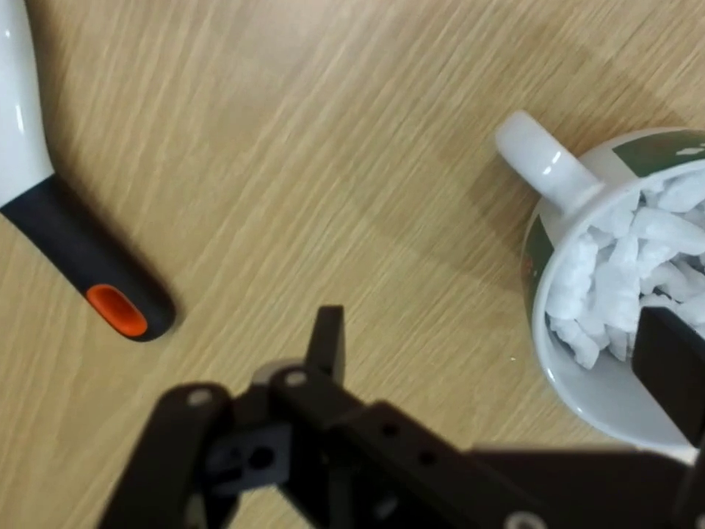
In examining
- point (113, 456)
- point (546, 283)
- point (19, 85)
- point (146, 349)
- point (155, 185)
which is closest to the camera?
point (546, 283)

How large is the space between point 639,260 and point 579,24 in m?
0.106

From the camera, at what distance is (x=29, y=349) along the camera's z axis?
14.34 inches

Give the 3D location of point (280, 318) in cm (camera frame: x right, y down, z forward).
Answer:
(-4.2, 3.2, 32.2)

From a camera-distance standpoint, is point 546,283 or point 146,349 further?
point 146,349

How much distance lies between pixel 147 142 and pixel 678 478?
277 mm

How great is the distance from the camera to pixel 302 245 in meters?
0.299

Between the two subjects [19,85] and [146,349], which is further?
[146,349]

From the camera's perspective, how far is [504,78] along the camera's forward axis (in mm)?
245

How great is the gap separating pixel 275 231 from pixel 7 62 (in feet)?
0.467

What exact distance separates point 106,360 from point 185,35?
0.210m

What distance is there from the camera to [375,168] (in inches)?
10.78

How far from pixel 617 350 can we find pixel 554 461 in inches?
6.52

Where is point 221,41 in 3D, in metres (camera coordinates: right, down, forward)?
(-0.062, -0.106, 0.261)

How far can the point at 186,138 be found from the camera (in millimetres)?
284

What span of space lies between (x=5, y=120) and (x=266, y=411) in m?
0.229

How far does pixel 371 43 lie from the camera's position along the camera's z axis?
249 millimetres

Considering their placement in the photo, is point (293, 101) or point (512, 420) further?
point (512, 420)

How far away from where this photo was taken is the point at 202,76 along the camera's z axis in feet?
0.884

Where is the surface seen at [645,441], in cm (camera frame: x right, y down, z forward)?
(11.3, 6.8, 20.1)

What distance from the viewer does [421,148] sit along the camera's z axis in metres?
0.265

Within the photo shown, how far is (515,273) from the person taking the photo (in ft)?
0.933

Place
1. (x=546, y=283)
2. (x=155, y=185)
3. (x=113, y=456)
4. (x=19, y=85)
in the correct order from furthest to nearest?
1. (x=113, y=456)
2. (x=155, y=185)
3. (x=19, y=85)
4. (x=546, y=283)
